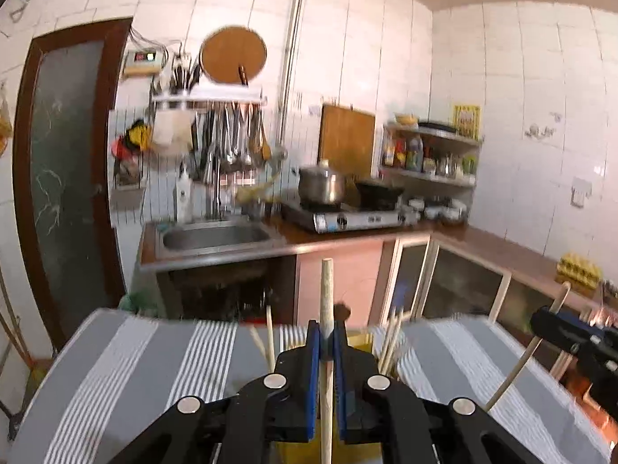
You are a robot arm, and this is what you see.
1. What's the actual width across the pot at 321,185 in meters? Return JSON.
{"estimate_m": 0.23}
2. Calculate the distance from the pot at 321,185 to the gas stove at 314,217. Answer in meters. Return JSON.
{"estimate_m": 0.20}
